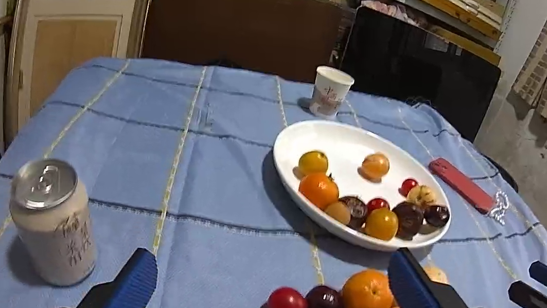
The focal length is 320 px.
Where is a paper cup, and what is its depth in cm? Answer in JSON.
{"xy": [332, 85], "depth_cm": 54.3}
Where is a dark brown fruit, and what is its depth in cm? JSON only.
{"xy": [409, 215], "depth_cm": 33.9}
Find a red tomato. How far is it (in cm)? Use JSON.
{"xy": [286, 304], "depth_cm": 23.4}
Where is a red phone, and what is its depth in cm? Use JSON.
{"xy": [443, 169], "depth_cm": 53.7}
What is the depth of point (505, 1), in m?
1.36
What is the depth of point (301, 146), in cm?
45.0
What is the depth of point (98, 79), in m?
0.49
